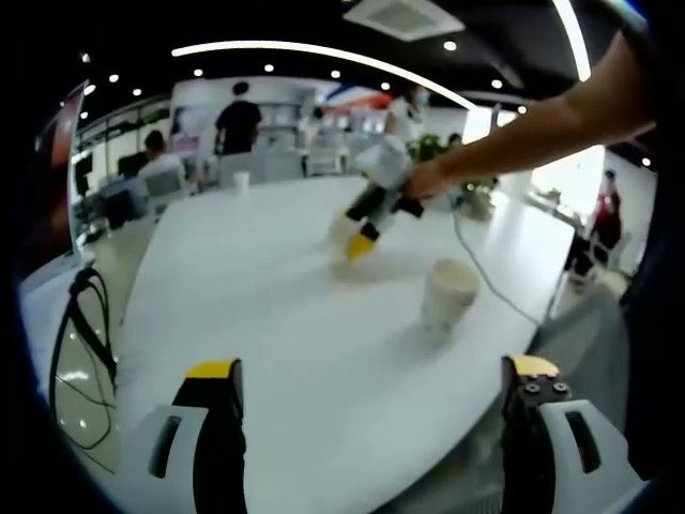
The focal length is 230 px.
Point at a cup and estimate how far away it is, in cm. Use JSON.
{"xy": [451, 291], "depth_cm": 25.9}
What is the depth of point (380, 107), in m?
5.954
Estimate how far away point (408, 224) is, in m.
0.741
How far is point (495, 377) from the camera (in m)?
0.259
